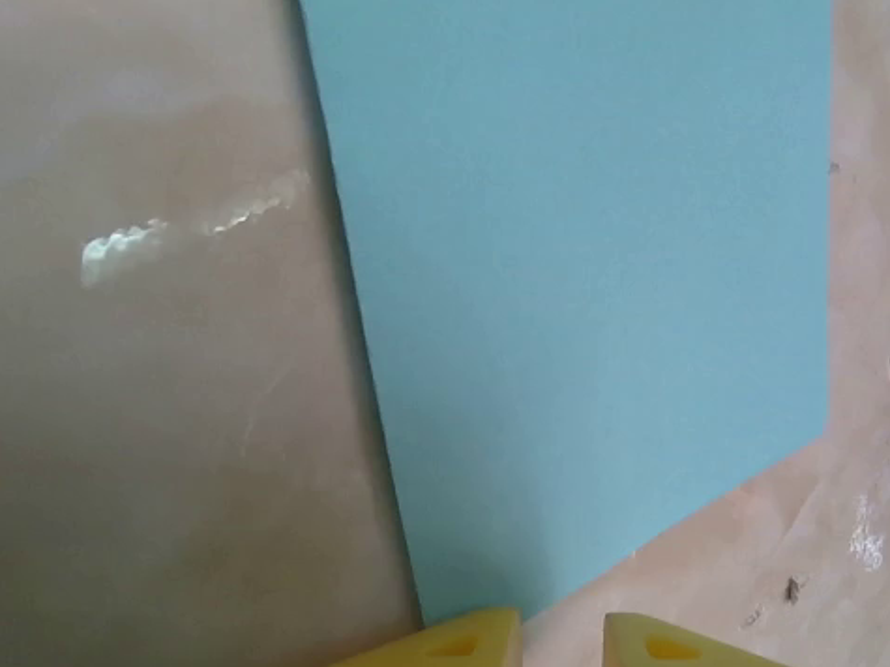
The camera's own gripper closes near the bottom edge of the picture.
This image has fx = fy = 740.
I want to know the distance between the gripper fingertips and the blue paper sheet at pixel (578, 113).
About 6.9 cm.
